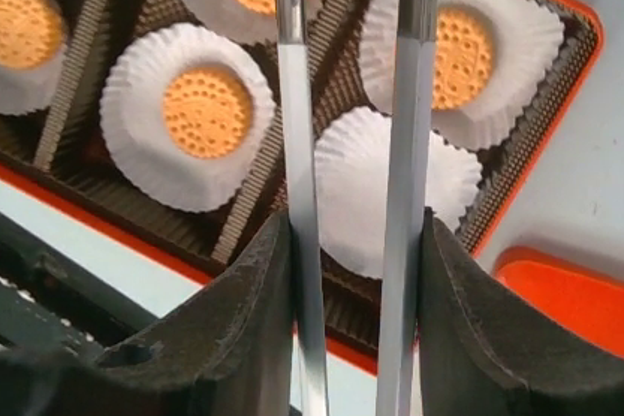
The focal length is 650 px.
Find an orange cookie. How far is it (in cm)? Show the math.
Position in the image: (208, 98)
Opposite edges: (163, 112), (252, 112)
Span in pixels = 252 − 163 = 89 px
Actual span ≈ 4.9 cm
Distance = focal length × actual span / span in pixels = 650 × 4.9 / 89 = 35.8 cm
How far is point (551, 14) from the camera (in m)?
0.291
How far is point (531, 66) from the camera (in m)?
0.310
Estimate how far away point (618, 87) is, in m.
0.316
